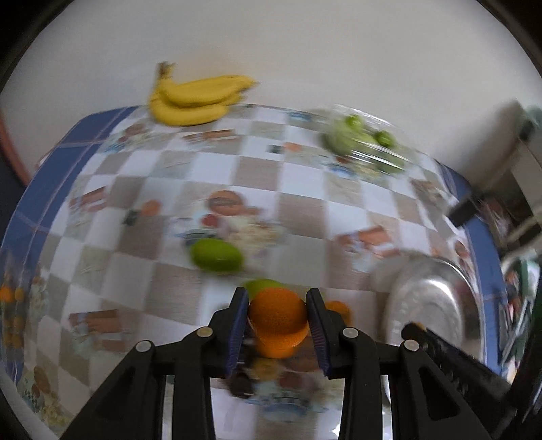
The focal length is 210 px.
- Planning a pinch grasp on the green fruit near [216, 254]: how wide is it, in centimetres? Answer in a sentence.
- The real width of the green fruit near [216, 254] is roughly 3.4 cm.
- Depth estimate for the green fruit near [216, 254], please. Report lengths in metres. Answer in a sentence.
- Looking through the camera, the green fruit near [216, 254] is about 0.198 m away.
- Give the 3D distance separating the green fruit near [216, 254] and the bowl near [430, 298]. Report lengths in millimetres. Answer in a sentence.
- The actual distance between the green fruit near [216, 254] and the bowl near [430, 298] is close to 301 mm.
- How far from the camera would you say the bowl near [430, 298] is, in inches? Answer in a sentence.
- Looking through the camera, the bowl near [430, 298] is about 9.3 in away.
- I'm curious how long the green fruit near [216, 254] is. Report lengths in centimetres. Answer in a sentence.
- Based on the photo, the length of the green fruit near [216, 254] is estimated at 5.7 cm.
